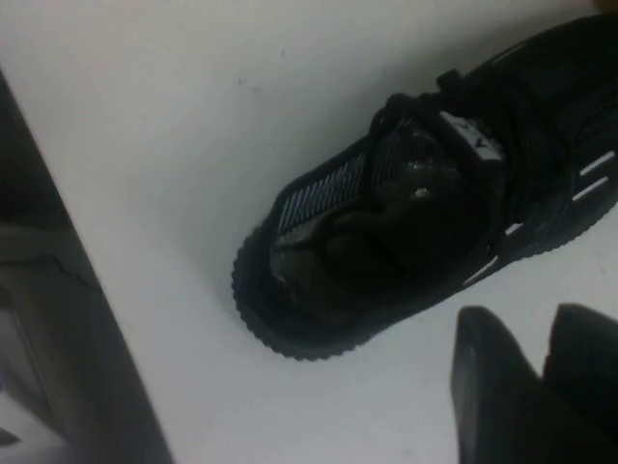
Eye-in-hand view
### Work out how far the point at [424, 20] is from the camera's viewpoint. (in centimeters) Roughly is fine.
About 36 centimeters from the camera.

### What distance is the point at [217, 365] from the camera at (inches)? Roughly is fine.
The camera is 13 inches from the point at [217, 365].

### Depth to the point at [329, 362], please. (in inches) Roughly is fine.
Close to 13 inches.

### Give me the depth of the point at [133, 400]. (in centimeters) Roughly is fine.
Its depth is about 32 centimeters.

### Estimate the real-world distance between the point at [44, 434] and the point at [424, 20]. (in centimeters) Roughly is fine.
My estimate is 32 centimeters.

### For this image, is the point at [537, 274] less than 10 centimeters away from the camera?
No

